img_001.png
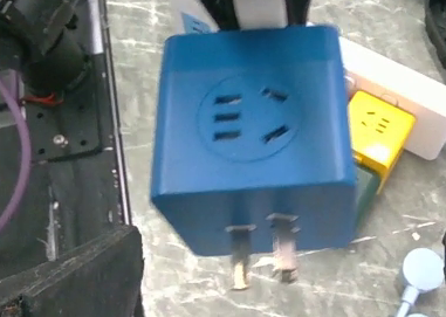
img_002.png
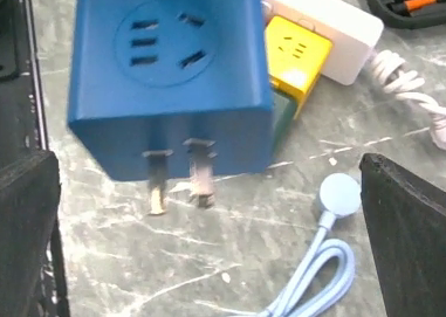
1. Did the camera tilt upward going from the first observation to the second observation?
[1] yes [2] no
2
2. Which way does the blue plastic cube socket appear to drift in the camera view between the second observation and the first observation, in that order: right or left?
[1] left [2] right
2
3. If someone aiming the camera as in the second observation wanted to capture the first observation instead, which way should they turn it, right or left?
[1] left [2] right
1
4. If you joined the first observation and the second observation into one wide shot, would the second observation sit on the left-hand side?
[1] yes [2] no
2
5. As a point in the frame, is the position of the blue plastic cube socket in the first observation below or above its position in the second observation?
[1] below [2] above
1
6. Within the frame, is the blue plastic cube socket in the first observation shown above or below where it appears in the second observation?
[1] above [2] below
2
